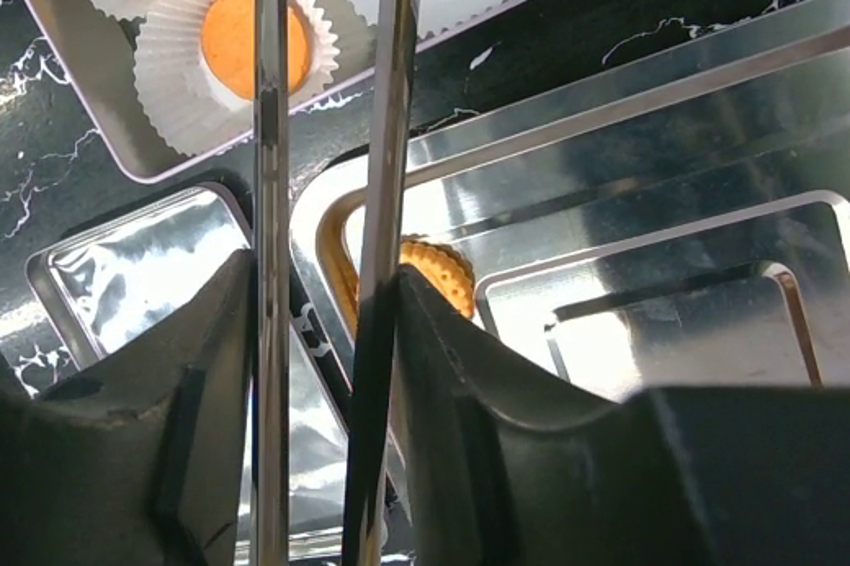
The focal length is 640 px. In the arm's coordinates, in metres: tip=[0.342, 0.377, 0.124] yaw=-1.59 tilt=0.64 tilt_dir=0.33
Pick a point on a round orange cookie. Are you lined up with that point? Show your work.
Round orange cookie: at (228, 28)
Going straight down, the gripper lands at: (397, 170)
Offset right in the image ≈ -0.064 m
Offset up in the image ≈ 0.054 m
Image right, in the arm's axes = (cos(yaw), sin(yaw)) = (cos(-1.59), sin(-1.59)) = (-0.019, -1.000)
Image up, in the arm's axes = (-sin(yaw), cos(yaw)) = (1.000, -0.019)
Move = offset right × image right + offset up × image up = -0.064 × (-0.019, -1.000) + 0.054 × (1.000, -0.019) = (0.055, 0.063) m
New position = tip + move = (0.342, 0.377) + (0.055, 0.063) = (0.397, 0.440) m
Distance to move = √(0.055² + 0.063²) = 0.084 m
Lined up (within 0.02 m)? 0.084 ≥ 0.02, so no
